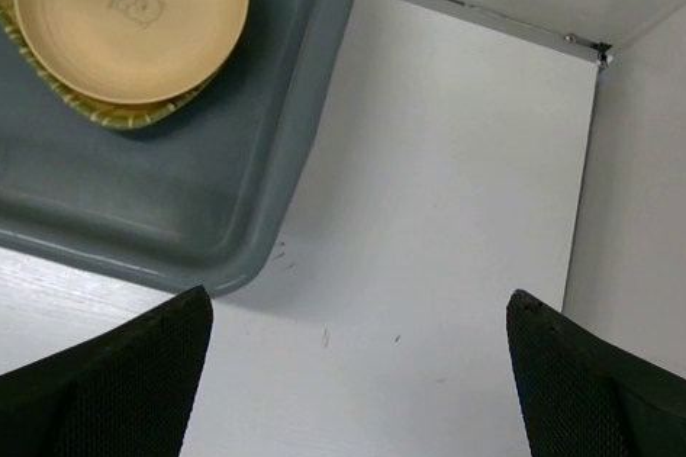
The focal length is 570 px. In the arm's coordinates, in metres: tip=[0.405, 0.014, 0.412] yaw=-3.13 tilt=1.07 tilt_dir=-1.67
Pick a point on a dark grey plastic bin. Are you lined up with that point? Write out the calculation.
Dark grey plastic bin: at (174, 205)
Spot straight below the gripper: (290, 323)
Gap right in the picture ≈ -0.109 m
Gap up in the picture ≈ 0.104 m
Picture right, in the arm's axes = (cos(yaw), sin(yaw)) = (cos(-3.13), sin(-3.13)) = (-1.000, -0.012)
Picture up, in the arm's axes = (-sin(yaw), cos(yaw)) = (0.012, -1.000)
Move = gap right · picture right + gap up · picture up = -0.109 · (-1.000, -0.012) + 0.104 · (0.012, -1.000) = (0.110, -0.103) m
Goal = tip + move = (0.405, 0.014) + (0.110, -0.103) = (0.515, -0.089) m
Length of the move = √(0.110² + (-0.103)²) = 0.151 m
Lined up (within 0.02 m)? 0.151 ≥ 0.02, so no
